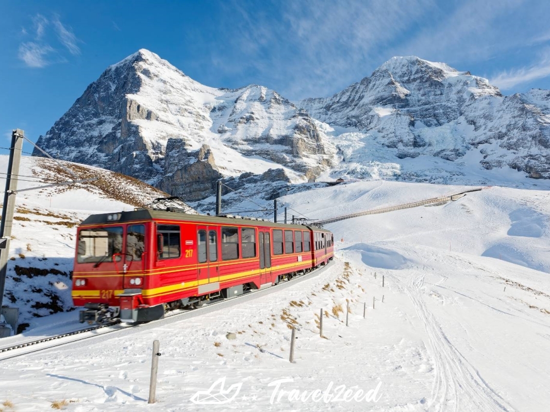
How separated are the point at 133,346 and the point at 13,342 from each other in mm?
3698

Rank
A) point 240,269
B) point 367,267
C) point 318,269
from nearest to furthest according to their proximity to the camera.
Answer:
1. point 240,269
2. point 318,269
3. point 367,267

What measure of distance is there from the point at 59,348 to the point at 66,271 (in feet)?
25.3

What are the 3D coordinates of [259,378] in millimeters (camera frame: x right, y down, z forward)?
(-362, 4123, 7630)

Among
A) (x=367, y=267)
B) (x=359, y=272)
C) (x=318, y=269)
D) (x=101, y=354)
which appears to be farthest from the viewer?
(x=367, y=267)

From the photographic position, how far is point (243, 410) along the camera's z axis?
19.9 feet

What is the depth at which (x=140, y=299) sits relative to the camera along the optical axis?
945 cm

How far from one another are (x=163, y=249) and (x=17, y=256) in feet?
26.8

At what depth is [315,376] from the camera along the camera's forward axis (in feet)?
28.0

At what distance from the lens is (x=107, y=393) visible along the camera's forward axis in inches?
230

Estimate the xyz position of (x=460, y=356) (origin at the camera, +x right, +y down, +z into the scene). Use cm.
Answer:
(793, 645, 1339)

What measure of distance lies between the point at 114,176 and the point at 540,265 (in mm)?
60920

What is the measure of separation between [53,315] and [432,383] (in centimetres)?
1330

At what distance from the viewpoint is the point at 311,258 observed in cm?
2453

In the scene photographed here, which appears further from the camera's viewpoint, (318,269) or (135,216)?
(318,269)

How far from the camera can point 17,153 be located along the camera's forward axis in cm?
1050

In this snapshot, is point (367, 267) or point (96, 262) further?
point (367, 267)

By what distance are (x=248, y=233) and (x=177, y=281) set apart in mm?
5012

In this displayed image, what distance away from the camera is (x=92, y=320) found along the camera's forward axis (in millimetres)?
9679

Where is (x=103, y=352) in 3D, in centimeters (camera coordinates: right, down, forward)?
(-407, 349, 775)

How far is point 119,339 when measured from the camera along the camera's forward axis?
8.57m

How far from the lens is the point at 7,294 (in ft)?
38.3

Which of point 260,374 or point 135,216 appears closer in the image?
point 260,374
